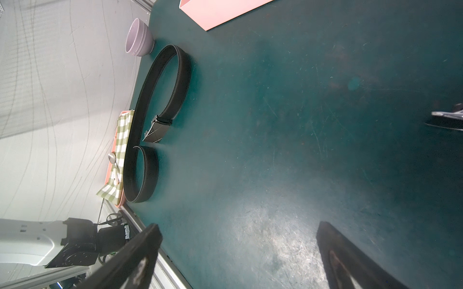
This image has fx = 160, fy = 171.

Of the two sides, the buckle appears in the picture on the left.
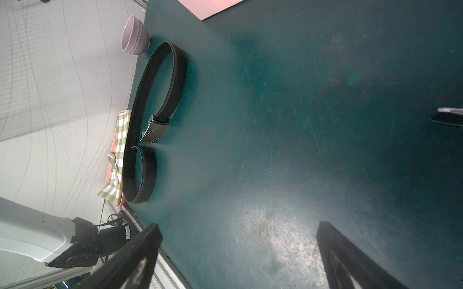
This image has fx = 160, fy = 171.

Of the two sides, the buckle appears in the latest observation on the left.
